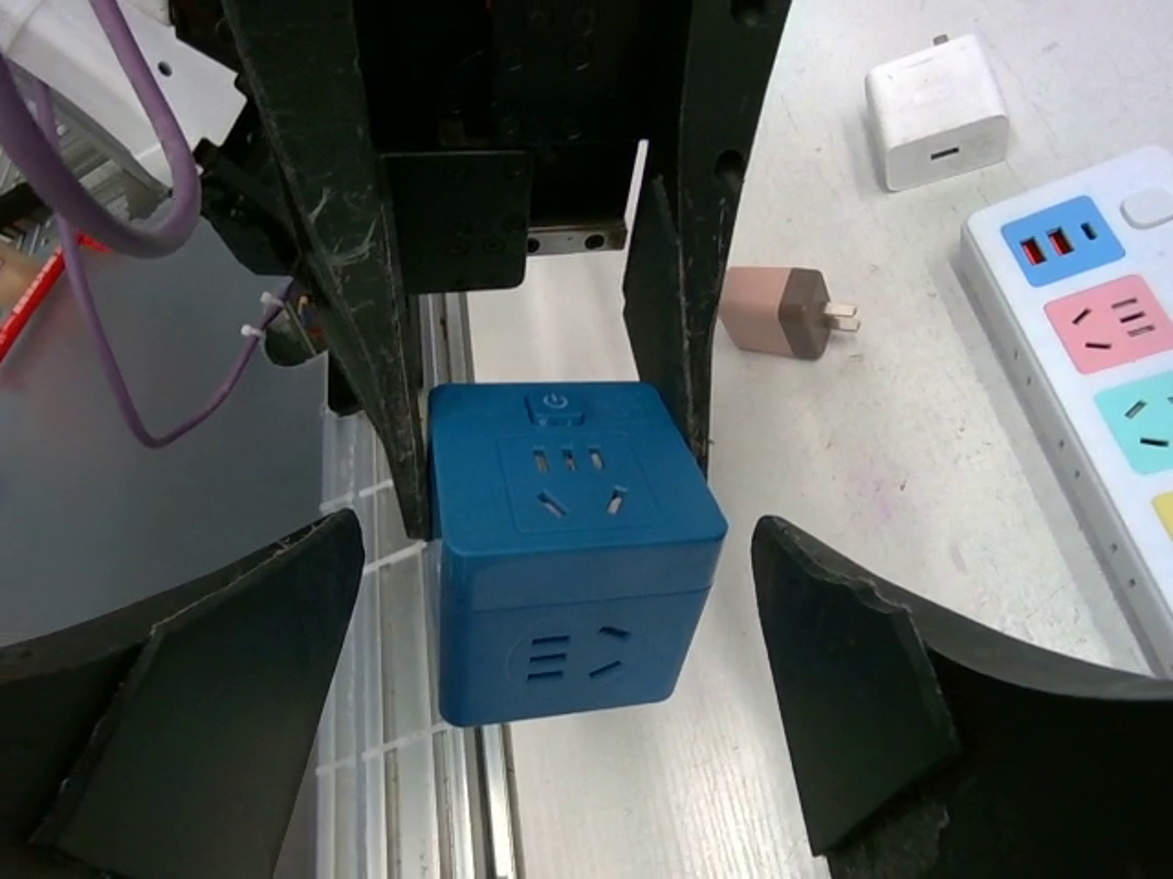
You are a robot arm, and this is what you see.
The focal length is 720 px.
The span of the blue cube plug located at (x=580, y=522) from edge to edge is 5.6 centimeters.
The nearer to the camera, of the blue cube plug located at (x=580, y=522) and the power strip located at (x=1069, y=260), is the blue cube plug.
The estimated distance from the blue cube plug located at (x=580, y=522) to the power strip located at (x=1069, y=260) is 25.1 centimeters.
